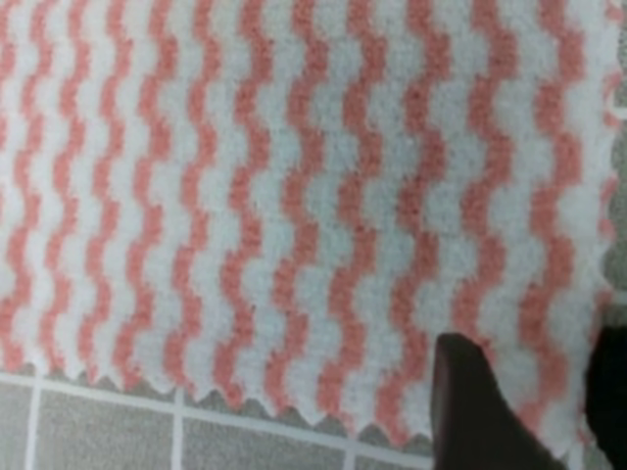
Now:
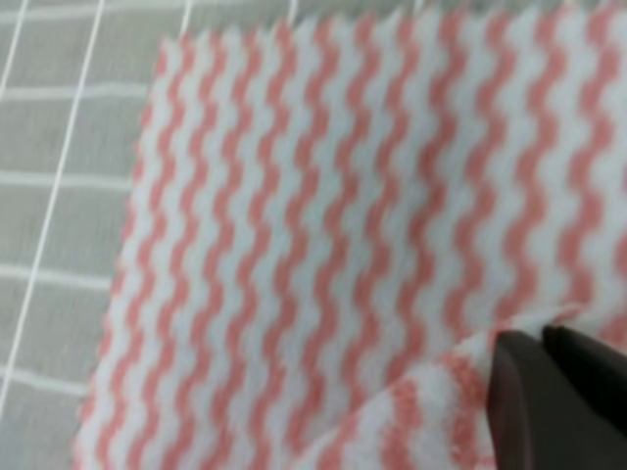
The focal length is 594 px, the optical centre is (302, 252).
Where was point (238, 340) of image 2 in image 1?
[78, 24]
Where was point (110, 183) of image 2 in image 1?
out of view
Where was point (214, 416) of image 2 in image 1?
[59, 113]
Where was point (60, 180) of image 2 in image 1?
out of view
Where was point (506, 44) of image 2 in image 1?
out of view
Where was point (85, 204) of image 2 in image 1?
out of view
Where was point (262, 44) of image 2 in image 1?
out of view
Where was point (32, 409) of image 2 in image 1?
out of view
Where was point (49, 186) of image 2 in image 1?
out of view
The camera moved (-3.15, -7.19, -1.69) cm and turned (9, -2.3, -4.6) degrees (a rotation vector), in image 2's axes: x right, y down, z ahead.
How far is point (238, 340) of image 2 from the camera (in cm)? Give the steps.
Same point in image 1: (78, 24)
Lens distortion: small
Without the rotation = (78, 24) rotated by (-9, 2.3, 4.6) degrees = (129, 113)
Disparity in y = 113 − 340 = -227 px
Pixels from centre = 113 − 252 = -139 px
Depth = (focal length × move down − pixels from centre × move ahead) / disparity = (594 × (-7.19) − (-139) × (-1.69)) / (-227) = (-4270.86 − 234.91) / (-227) = -4505.77 / (-227) = 19.8 cm
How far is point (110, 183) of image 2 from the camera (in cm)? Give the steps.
Same point in image 1: out of view, so can't triangulate
Depth by eye ≈ 23.6 cm
